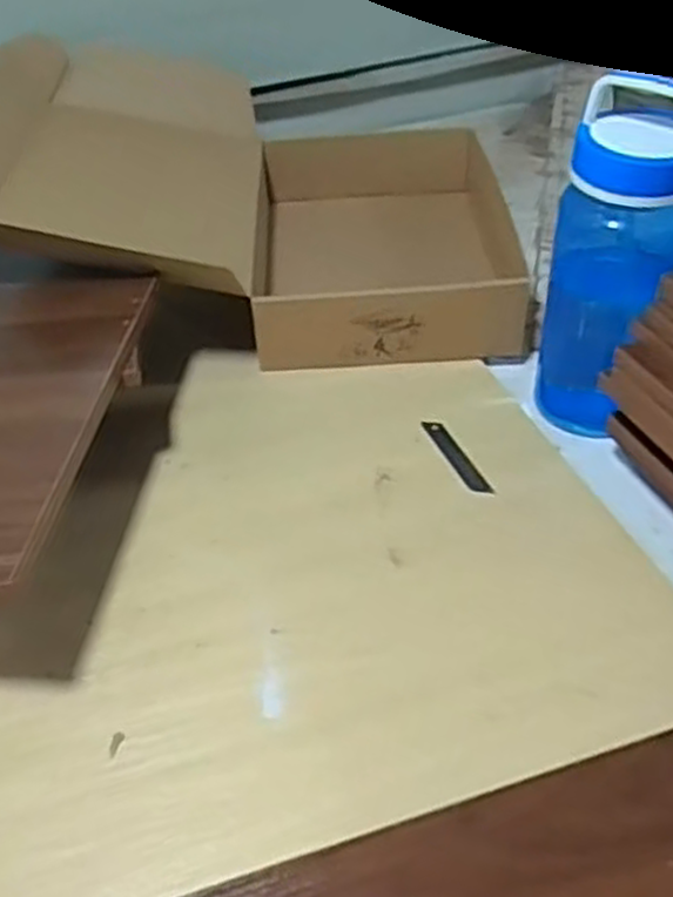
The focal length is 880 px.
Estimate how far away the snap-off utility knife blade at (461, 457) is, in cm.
75.4
